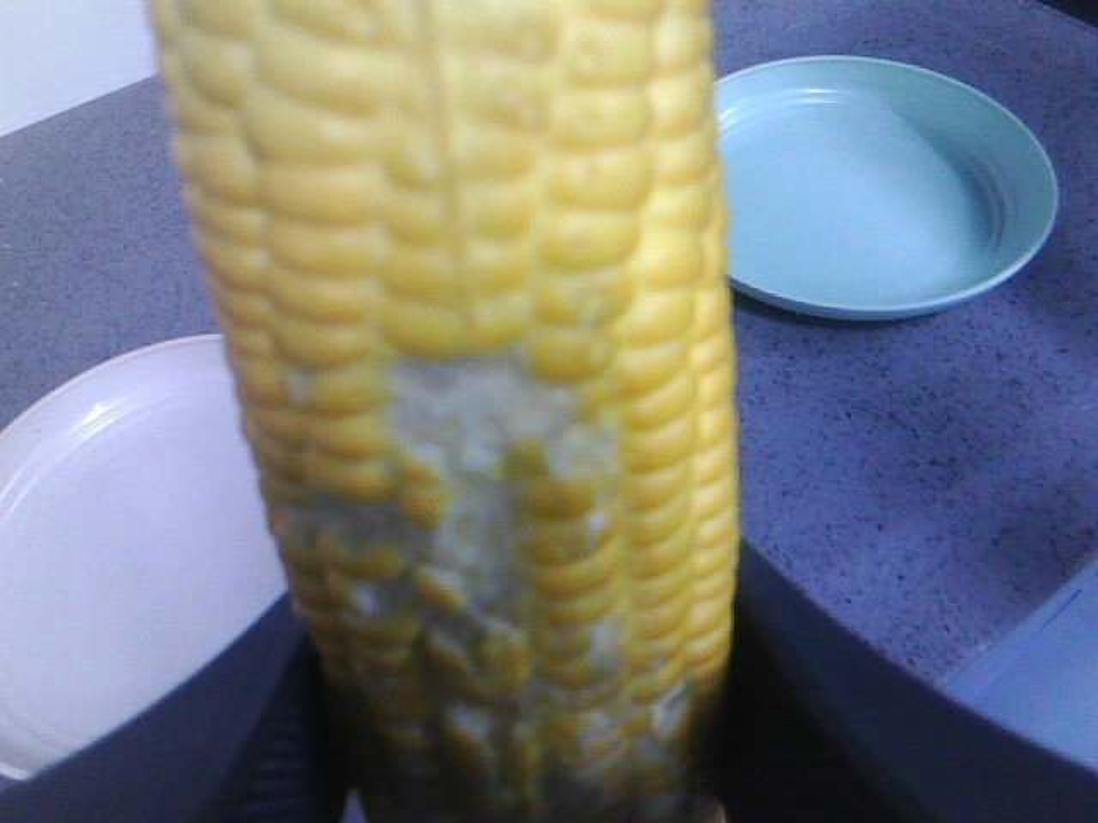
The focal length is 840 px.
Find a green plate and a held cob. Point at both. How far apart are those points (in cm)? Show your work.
Green plate: at (875, 179), depth ≈ 45.4 cm
Held cob: at (496, 395), depth ≈ 7.0 cm
Difference across the image ≈ 21.8 cm
Depth difference = 45.4 - 7.0 = 38.4 cm
Distance = √(difference across the image² + depth difference²) = √(21.8² + 38.4²) = 44.2 cm
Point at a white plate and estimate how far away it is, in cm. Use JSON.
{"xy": [120, 532], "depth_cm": 36.8}
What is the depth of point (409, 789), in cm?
8.9
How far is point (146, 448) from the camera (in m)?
0.39
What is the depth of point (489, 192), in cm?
6.4
